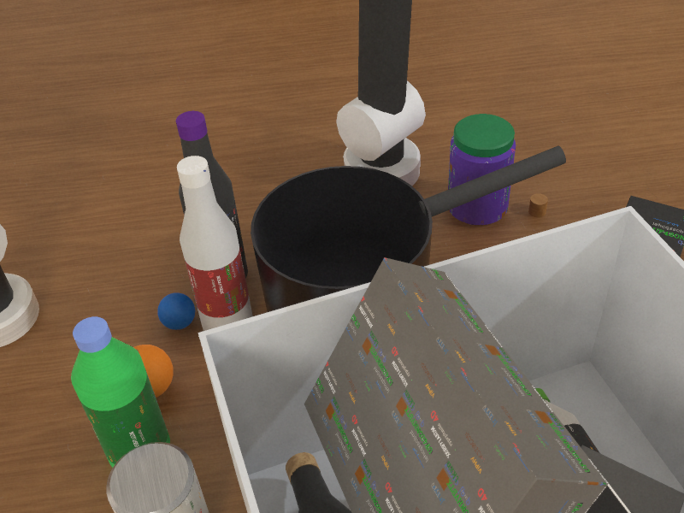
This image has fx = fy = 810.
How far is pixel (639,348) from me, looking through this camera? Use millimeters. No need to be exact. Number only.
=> 773
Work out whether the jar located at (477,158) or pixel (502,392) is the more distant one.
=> jar located at (477,158)
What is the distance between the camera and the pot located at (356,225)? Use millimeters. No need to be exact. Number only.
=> 1020
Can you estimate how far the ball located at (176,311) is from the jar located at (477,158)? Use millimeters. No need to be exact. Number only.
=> 396
